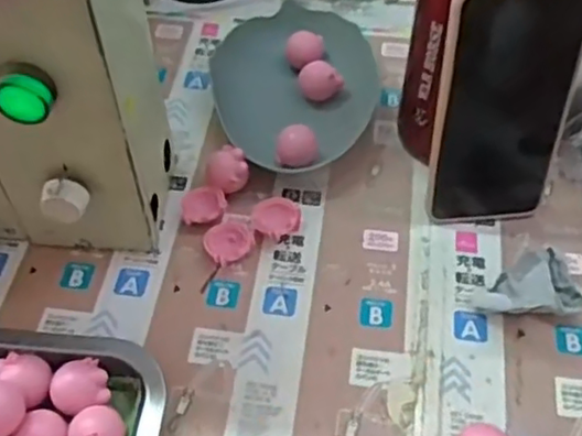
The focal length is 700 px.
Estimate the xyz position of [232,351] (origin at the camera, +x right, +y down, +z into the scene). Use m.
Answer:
(-0.035, 0.080, 0.418)

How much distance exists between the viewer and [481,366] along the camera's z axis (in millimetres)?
413

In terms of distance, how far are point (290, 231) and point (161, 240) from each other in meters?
0.086

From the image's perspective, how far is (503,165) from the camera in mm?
528

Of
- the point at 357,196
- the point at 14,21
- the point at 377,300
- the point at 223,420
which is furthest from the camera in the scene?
the point at 357,196

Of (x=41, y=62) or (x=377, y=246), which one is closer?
(x=41, y=62)

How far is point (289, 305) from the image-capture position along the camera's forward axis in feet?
1.435

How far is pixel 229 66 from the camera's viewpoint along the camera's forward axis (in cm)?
52.3

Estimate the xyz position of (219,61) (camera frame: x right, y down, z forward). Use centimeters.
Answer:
(-5.3, -11.8, 52.7)

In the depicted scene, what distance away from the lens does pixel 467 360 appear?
41.5 centimetres

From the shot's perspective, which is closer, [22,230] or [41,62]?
[41,62]

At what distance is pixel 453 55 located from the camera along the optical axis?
1.287 feet

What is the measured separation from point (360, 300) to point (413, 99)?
5.55 inches

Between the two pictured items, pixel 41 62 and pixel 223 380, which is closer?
pixel 41 62

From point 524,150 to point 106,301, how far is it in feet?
1.102

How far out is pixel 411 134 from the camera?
50.2cm

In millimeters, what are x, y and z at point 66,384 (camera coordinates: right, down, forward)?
(-121, 90, 376)

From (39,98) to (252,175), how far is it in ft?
0.597

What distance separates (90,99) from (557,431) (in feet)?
1.007

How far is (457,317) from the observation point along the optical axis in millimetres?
434

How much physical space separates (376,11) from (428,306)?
28.4 cm

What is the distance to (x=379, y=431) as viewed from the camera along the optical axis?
1.281 ft

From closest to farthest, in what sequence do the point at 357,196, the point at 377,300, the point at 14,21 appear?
the point at 14,21 < the point at 377,300 < the point at 357,196
